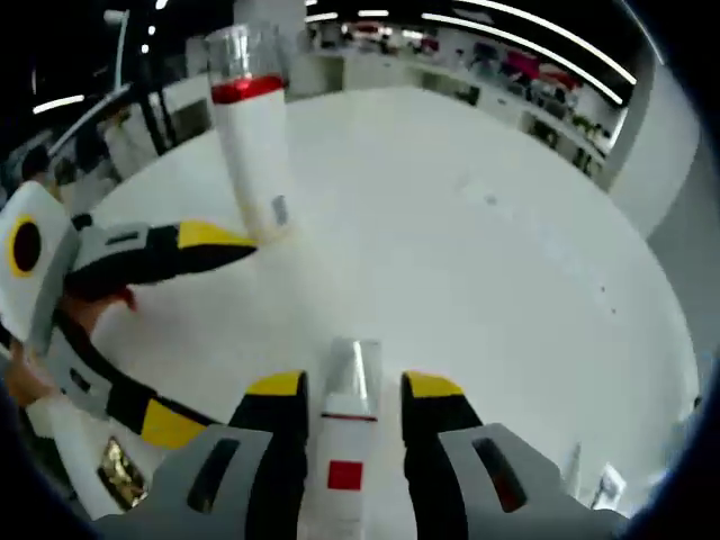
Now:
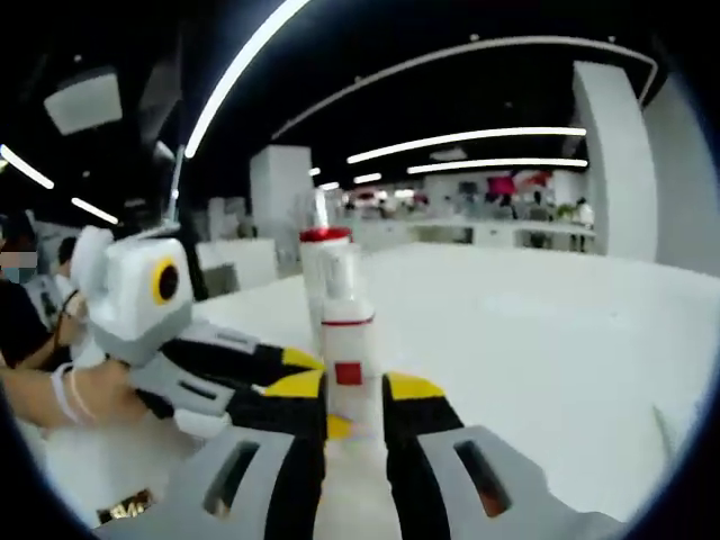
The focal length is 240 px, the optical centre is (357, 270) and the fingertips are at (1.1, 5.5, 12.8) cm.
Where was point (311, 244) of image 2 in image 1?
[225, 105]
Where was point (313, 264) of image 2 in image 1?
[228, 129]
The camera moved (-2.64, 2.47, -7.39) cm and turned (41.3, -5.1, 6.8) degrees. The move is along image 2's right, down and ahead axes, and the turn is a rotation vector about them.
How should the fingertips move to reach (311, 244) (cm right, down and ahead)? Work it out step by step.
Same point in image 1: (225, 105)
Lens distortion: too large to triangulate
Depth by eye: about 21.2 cm
Right of the camera = (x - centre x) * depth / focal length = (311 - 357) * 21.2 / 240 = -4.1 cm
Down from the camera = (y - centre y) * depth / focal length = (244 - 270) * 21.2 / 240 = -2.3 cm
Offset = (right, down, depth) - fingertips = (-4.1, -2.3, 21.2) - (1.1, 5.5, 12.8) = (-5.2, -7.8, 8.4) cm
If I closed now, would that point be between the fingertips? no
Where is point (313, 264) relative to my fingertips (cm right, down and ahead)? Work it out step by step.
Same point in image 1: (228, 129)
Lens distortion: too large to triangulate
Depth by eye: about 21.5 cm
Right of the camera = (x - centre x) * depth / focal length = (313 - 357) * 21.5 / 240 = -3.9 cm
Down from the camera = (y - centre y) * depth / focal length = (264 - 270) * 21.5 / 240 = -0.5 cm
Offset = (right, down, depth) - fingertips = (-3.9, -0.5, 21.5) - (1.1, 5.5, 12.8) = (-5.0, -6.0, 8.7) cm
If I closed now, would that point be between the fingertips? no
